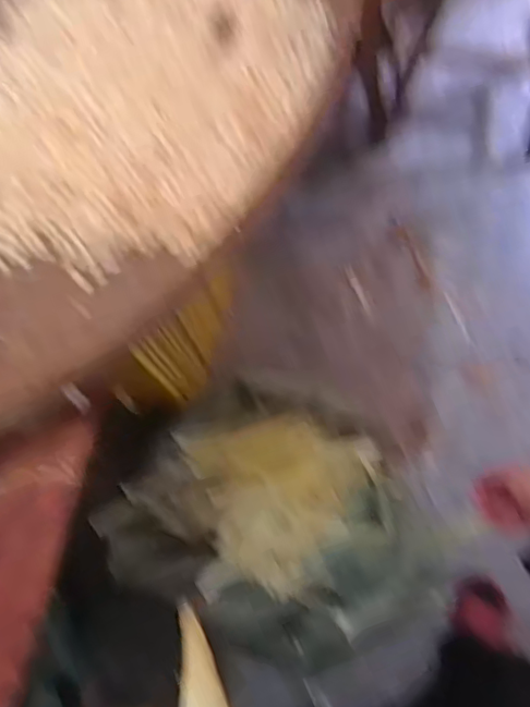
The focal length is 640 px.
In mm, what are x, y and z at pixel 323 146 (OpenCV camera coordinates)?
(144, -511, 1567)

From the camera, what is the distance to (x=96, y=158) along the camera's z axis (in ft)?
2.616

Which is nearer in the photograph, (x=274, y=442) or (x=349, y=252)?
(x=274, y=442)

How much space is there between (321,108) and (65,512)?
57.6cm

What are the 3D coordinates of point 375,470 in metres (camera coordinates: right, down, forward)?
(0.217, 0.229, 1.246)

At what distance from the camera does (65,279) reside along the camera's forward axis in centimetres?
76.9

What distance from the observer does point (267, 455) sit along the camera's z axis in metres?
1.151

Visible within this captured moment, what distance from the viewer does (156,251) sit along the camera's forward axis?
0.775m

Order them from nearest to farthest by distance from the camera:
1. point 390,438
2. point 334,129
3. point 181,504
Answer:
point 181,504
point 390,438
point 334,129

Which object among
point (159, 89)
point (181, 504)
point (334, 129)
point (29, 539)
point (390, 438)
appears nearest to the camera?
point (29, 539)

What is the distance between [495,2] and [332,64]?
2.985 ft

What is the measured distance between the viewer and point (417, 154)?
151.5cm

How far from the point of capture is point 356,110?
1.510 m

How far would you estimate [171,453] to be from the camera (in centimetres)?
115.5

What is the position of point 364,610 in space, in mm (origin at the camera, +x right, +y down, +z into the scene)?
(193, 497, 1228)

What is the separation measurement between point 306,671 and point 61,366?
34.28 inches

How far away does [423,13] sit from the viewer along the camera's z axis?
51.14 inches

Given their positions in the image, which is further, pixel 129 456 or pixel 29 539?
pixel 129 456

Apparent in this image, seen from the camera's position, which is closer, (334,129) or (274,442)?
(274,442)

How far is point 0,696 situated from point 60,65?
29.80 inches

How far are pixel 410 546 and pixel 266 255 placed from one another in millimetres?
660

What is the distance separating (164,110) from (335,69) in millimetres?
222

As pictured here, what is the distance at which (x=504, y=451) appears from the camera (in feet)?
4.452
